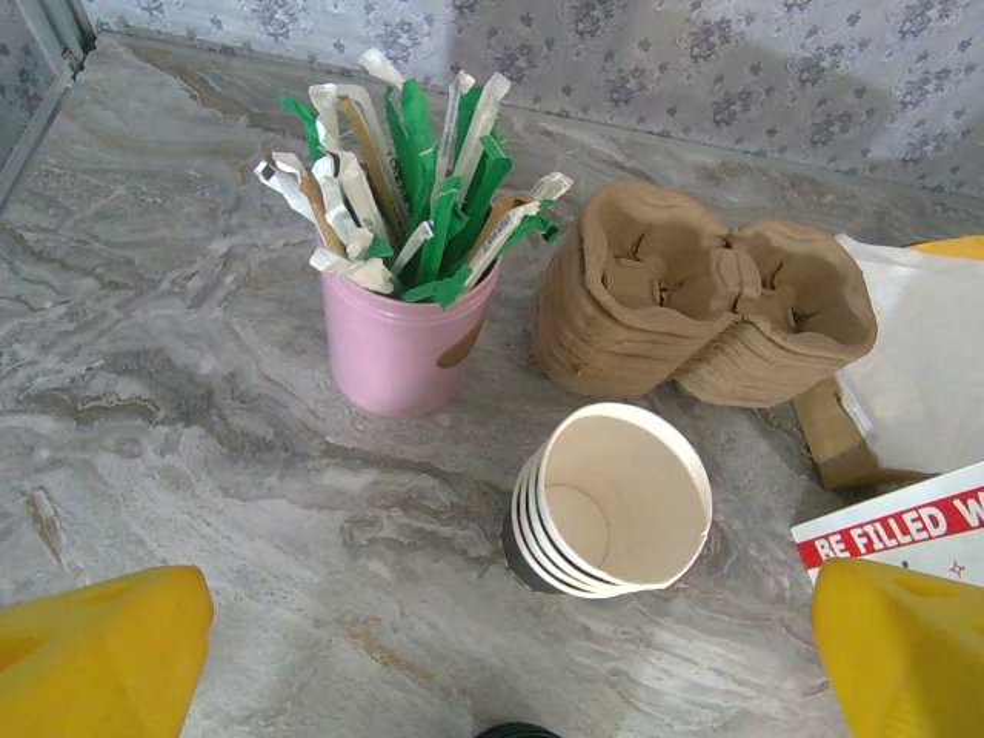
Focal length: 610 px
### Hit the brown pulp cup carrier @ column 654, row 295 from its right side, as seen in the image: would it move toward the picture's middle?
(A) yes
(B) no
(A)

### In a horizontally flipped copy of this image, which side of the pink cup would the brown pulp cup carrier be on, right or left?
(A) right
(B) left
(B)

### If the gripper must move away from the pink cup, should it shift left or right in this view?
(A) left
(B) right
(B)

